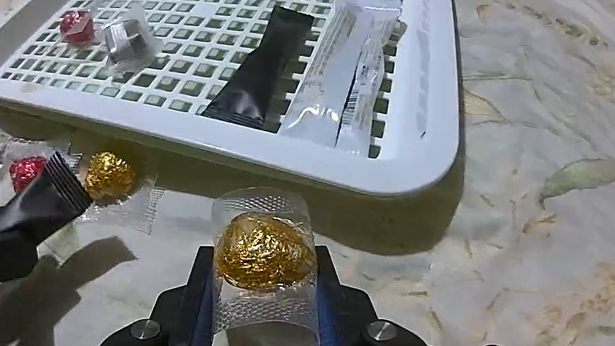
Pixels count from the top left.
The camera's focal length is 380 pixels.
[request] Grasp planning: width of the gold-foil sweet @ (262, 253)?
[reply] Roughly 29 millimetres
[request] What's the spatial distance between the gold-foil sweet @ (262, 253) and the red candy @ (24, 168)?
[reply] Roughly 134 millimetres
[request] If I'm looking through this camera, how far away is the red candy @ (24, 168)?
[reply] Roughly 164 millimetres
